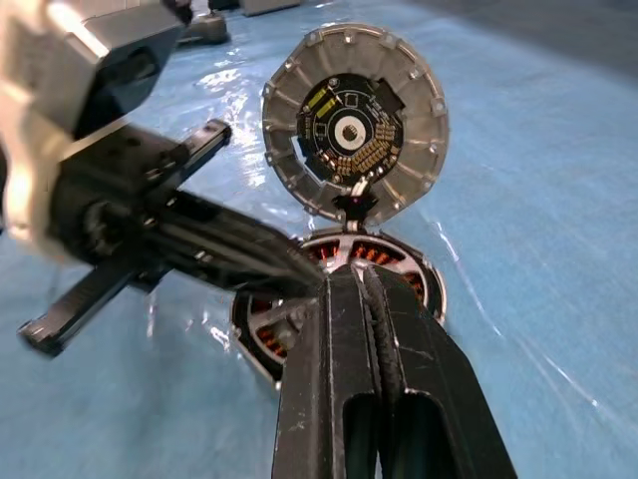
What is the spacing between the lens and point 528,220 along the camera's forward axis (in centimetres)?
23.6

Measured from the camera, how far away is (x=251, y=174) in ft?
1.031

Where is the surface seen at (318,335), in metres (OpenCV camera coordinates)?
(0.001, 0.018, 0.074)

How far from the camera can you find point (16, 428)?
17.8 cm

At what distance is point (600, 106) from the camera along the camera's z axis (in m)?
0.324

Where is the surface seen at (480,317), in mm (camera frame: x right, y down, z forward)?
(82, 37, 190)

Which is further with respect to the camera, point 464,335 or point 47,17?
point 464,335

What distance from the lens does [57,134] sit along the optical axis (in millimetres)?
120

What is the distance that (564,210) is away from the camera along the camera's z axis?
0.239 m

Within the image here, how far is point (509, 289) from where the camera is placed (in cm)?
20.1

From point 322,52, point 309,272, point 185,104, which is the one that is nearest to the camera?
point 309,272

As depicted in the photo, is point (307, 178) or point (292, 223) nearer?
point (307, 178)

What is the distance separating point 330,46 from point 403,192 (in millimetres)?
71

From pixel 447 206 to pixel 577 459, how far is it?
0.153 metres

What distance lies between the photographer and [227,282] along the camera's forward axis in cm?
14.4

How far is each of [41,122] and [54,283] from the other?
169 millimetres

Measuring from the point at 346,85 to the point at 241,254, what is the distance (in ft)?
0.300

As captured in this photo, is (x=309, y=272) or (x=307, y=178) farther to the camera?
(x=307, y=178)

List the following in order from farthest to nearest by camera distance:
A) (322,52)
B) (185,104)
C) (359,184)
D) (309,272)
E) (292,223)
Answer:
1. (185,104)
2. (292,223)
3. (359,184)
4. (322,52)
5. (309,272)

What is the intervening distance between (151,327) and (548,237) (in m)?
0.228

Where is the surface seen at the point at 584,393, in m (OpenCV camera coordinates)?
(0.110, 0.061, 0.158)

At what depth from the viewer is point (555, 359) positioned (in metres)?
0.170

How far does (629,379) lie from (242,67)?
0.499 meters
